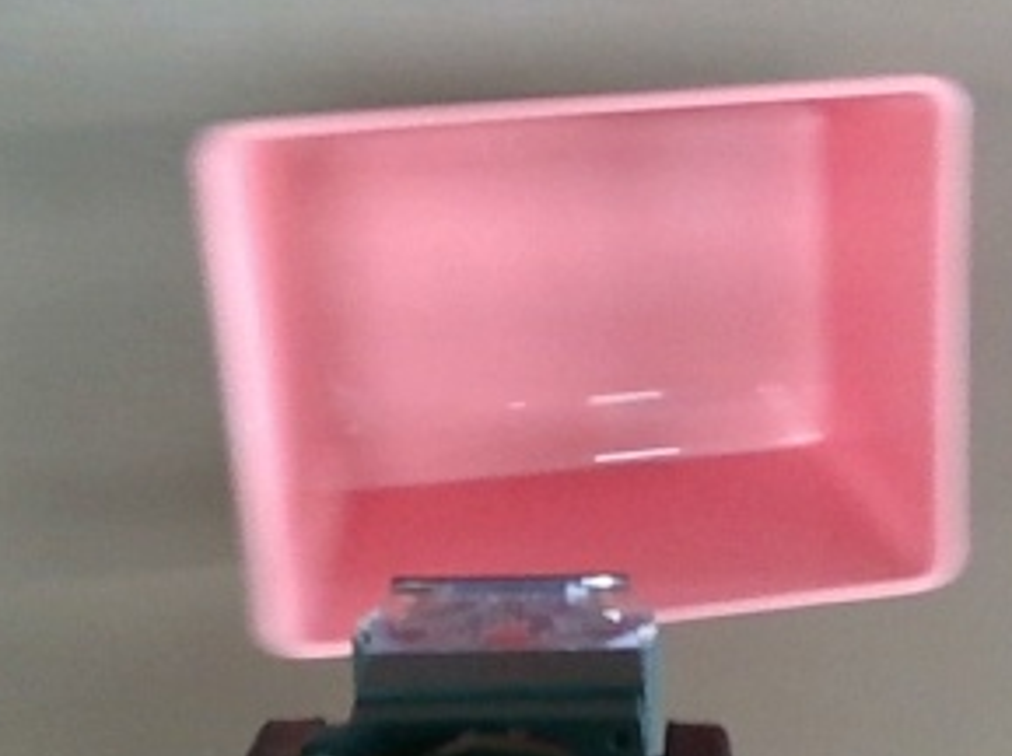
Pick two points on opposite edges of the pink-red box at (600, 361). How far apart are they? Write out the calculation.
Physical size ≈ 14.8 cm
Opposite edges: (223, 394), (966, 330)
Apparent size = sqrt((966 - 223)^2 + (394 - 330)^2) = 746 px
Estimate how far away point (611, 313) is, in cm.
33.9
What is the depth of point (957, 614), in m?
0.373
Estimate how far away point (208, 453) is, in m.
0.337
